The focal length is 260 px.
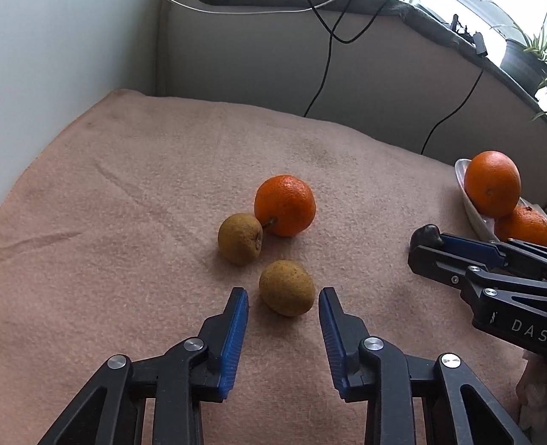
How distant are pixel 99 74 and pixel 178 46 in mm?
171

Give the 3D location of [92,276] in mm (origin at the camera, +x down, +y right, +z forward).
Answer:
(28, -98, 115)

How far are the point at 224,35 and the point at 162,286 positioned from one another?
37.1 cm

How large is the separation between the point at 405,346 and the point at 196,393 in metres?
0.12

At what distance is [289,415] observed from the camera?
0.09 m

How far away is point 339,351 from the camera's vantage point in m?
0.07

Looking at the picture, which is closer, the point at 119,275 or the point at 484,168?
the point at 119,275

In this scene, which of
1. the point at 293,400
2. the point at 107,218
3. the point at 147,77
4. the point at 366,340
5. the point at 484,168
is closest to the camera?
the point at 366,340

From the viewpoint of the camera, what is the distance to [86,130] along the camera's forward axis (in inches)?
7.48

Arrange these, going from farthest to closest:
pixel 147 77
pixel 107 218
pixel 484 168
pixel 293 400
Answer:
1. pixel 147 77
2. pixel 484 168
3. pixel 107 218
4. pixel 293 400

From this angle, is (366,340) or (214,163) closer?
(366,340)

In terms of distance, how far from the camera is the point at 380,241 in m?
0.18

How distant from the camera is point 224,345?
0.257 ft

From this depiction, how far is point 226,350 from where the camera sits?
76 millimetres

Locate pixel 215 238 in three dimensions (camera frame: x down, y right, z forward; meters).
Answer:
(0.009, -0.034, 0.150)

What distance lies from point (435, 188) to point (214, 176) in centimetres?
23.0

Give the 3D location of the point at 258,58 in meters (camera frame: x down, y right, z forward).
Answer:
(-0.252, -0.025, 0.345)

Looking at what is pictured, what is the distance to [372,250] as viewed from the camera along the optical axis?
0.17 meters

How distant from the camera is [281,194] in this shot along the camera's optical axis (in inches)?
5.74

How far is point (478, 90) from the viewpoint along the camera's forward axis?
13.12 inches

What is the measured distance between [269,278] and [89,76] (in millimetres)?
274

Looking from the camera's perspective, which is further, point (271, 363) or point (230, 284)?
point (230, 284)

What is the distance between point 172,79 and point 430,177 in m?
0.42
